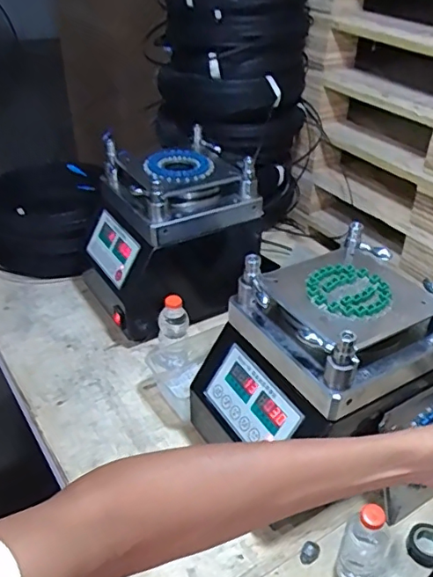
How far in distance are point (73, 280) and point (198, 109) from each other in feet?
1.538

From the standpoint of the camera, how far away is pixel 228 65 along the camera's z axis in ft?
3.828

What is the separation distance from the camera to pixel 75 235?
1133 millimetres

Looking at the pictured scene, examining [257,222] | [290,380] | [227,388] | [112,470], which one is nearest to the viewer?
[112,470]

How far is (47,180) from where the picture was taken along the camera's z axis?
1.323 m

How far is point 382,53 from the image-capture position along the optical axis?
1.309 meters

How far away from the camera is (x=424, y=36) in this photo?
1.050 m

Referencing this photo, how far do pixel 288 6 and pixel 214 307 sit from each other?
0.631 meters

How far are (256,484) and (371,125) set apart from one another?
1181 millimetres

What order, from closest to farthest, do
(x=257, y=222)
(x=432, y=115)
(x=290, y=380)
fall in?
(x=290, y=380) < (x=257, y=222) < (x=432, y=115)

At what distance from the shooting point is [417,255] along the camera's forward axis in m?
1.246

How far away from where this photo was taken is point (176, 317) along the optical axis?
88.7cm

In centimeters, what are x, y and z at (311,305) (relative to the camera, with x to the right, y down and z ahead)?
(11.4, 2.2, 63.5)

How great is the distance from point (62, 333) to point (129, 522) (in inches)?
28.74

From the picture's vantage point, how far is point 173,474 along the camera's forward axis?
354 millimetres

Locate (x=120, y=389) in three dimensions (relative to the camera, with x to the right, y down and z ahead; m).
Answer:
(-0.162, 0.172, 0.894)

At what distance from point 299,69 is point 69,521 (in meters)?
1.160

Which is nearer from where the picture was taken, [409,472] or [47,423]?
[409,472]

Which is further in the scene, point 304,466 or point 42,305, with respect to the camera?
point 42,305

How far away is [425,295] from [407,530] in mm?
317

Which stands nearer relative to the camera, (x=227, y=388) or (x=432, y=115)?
(x=227, y=388)

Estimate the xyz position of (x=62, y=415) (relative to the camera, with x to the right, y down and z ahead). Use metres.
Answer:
(-0.248, 0.206, 0.851)

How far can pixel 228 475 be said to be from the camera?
361mm
